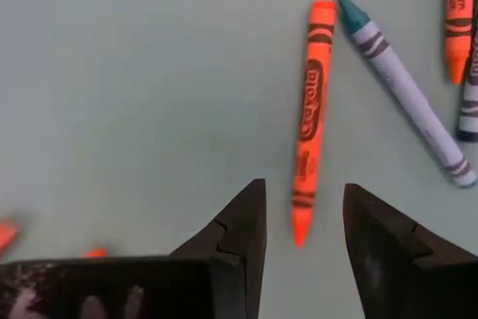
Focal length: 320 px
Sliding the teal crayon @ <359, 26> straight sideways out of the frame, which way is the longer trip, left or right? Answer in JSON.
Answer:
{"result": "left"}
From the middle of the image, which direction, left or right, should a sideways sweep go so that it reaches the border having never met the teal crayon @ <359, 26>? Answer in JSON.
Answer:
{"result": "left"}
